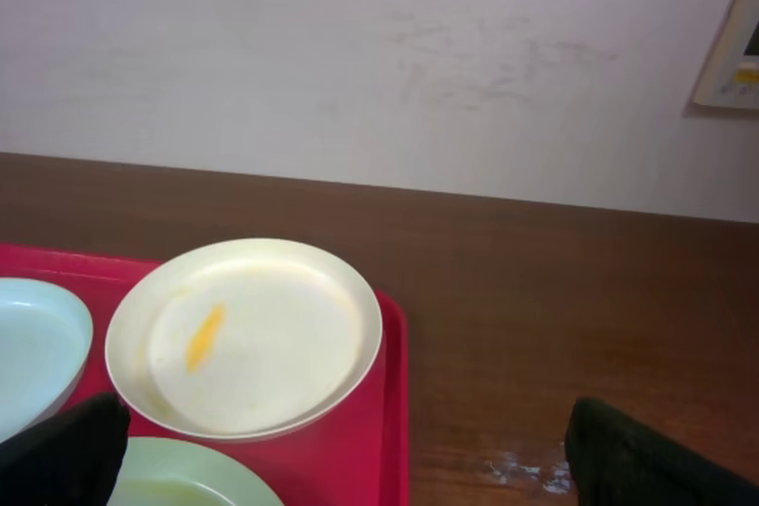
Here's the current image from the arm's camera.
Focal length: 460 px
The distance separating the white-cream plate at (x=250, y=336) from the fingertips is 252 millimeters.
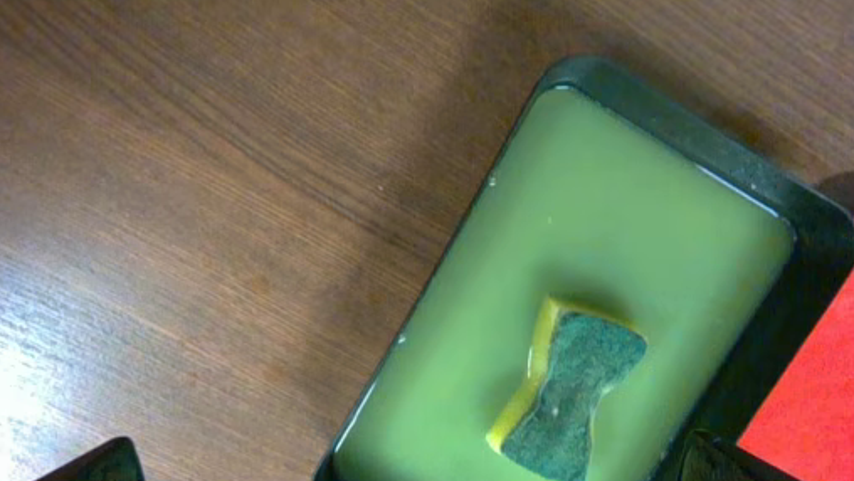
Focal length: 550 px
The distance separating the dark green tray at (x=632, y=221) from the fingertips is 252 millimeters.
